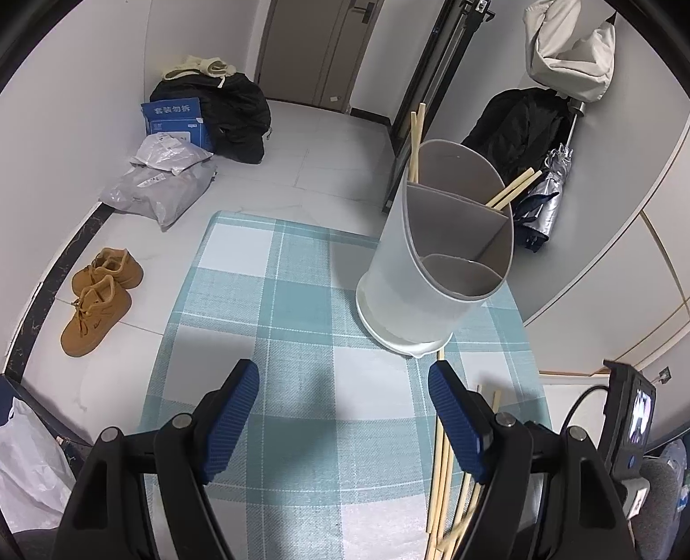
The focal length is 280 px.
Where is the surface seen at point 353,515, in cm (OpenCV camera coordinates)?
(0.7, 18.0, 15.5)

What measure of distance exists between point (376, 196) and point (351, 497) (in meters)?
1.25

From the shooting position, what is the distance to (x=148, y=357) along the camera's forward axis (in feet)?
1.78

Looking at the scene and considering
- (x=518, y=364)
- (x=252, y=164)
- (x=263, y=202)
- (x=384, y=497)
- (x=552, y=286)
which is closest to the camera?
(x=384, y=497)

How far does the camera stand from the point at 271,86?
190.2cm

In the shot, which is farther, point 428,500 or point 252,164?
point 252,164

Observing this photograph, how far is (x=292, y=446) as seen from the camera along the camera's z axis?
0.598 ft

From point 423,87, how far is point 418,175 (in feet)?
6.03

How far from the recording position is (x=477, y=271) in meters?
0.20

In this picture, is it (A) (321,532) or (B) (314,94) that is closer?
(A) (321,532)

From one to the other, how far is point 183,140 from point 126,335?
2.656 feet

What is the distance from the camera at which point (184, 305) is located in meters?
0.23

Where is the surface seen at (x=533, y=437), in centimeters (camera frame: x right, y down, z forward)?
(6.2, 5.0, 6.3)

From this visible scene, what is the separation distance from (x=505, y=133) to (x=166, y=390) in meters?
0.59

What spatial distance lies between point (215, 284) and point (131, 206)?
876 millimetres

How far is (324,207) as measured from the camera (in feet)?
3.62

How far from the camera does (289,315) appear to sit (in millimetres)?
260

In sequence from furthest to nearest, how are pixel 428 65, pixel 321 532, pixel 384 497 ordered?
1. pixel 428 65
2. pixel 384 497
3. pixel 321 532

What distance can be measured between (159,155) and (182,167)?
0.444 feet

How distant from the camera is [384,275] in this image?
22.4 centimetres

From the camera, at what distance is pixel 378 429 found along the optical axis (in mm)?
210

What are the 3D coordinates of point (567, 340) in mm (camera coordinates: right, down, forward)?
(578, 148, 532)

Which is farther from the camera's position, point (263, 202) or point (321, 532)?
point (263, 202)
